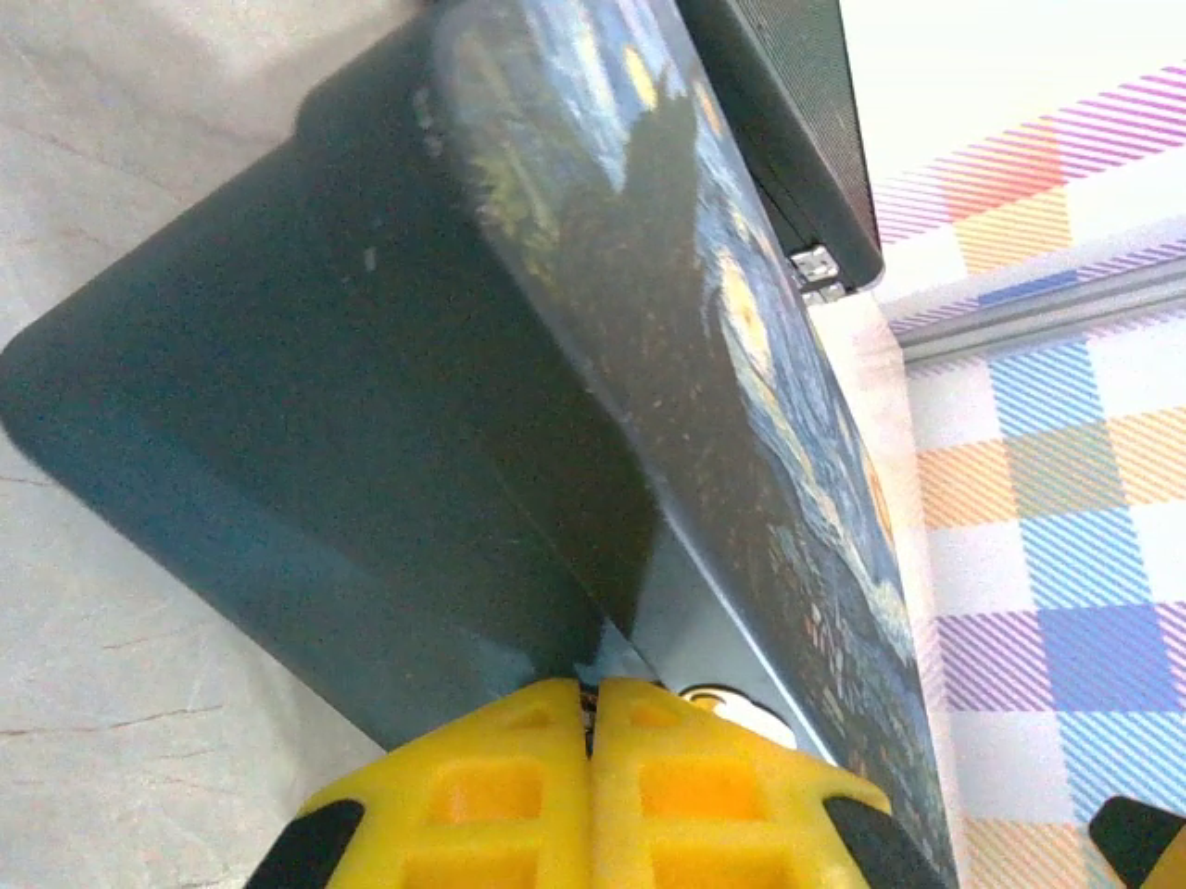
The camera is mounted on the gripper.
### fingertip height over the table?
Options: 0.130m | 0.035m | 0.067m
0.067m

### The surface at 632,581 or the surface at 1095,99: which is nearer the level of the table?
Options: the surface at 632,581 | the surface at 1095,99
the surface at 632,581

